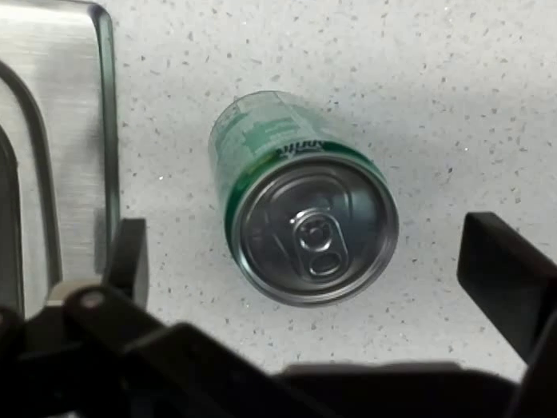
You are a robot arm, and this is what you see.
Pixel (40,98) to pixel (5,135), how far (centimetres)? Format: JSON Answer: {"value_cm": 3.0}
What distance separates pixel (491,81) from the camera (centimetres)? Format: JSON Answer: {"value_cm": 29.4}
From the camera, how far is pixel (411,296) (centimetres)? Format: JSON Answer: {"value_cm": 33.3}
